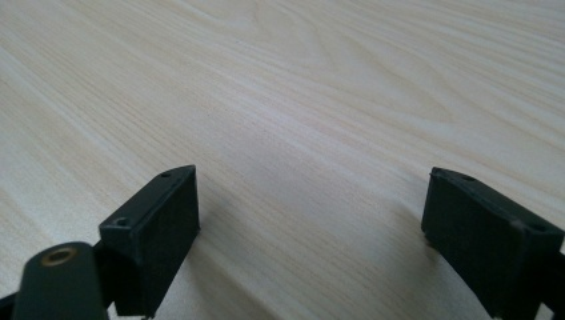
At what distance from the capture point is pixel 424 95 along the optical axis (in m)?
0.13

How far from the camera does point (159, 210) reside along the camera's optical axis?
63mm

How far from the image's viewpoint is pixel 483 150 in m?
0.12

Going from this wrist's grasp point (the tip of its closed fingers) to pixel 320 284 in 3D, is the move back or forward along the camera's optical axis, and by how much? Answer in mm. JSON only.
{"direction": "back", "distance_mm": 21}

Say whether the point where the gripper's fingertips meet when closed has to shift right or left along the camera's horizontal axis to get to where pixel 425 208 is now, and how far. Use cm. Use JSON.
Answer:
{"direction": "right", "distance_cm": 3.8}

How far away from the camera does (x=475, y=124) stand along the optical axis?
12.3 cm

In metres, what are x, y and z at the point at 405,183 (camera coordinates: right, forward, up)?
(0.047, 0.109, -0.009)

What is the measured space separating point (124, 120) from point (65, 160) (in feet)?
0.09

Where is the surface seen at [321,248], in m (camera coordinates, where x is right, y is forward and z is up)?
(0.013, 0.097, -0.030)

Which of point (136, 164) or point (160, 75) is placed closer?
point (136, 164)

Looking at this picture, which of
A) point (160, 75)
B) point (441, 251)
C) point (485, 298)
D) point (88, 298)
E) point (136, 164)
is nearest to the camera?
point (88, 298)

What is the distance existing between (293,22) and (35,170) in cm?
13.7

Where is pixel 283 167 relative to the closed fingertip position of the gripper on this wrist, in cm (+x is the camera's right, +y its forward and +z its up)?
(-0.8, 0.0, 0.4)

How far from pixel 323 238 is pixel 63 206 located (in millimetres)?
94

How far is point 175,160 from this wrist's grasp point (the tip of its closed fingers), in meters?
0.05

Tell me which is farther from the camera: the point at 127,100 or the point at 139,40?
the point at 139,40

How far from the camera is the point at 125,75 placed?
0.14 m

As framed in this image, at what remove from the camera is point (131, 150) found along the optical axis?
11.6 cm

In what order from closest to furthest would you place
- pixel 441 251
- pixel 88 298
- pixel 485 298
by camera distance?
1. pixel 88 298
2. pixel 485 298
3. pixel 441 251

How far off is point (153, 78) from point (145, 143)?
3.7 centimetres

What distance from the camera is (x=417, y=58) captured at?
0.468 feet

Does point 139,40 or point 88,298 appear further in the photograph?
point 139,40

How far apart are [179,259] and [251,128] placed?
0.06 metres

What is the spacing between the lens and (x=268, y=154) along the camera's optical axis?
0.379 ft

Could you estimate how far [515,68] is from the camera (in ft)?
0.46

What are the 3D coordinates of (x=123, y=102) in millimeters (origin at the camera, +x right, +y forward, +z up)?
(-71, 129, 26)

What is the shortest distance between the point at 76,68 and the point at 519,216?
17.8 centimetres
